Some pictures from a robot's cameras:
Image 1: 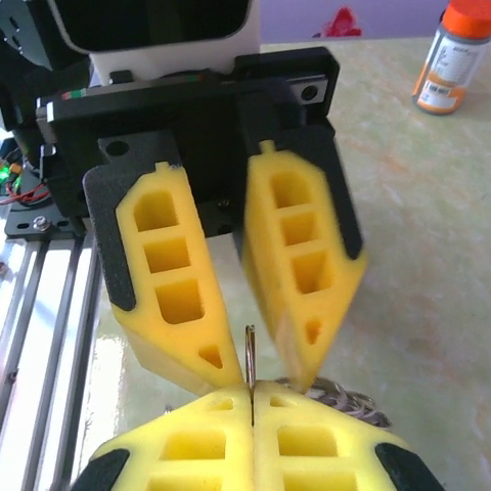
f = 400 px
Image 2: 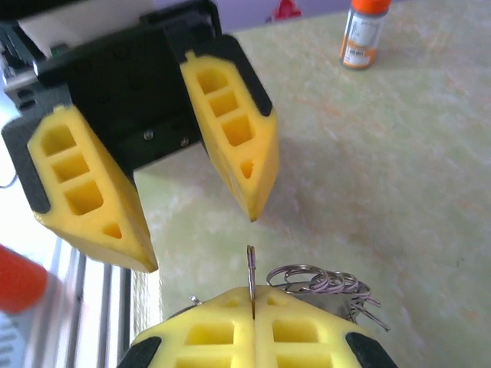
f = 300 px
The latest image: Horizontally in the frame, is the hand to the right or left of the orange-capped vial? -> left
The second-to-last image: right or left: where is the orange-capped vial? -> right
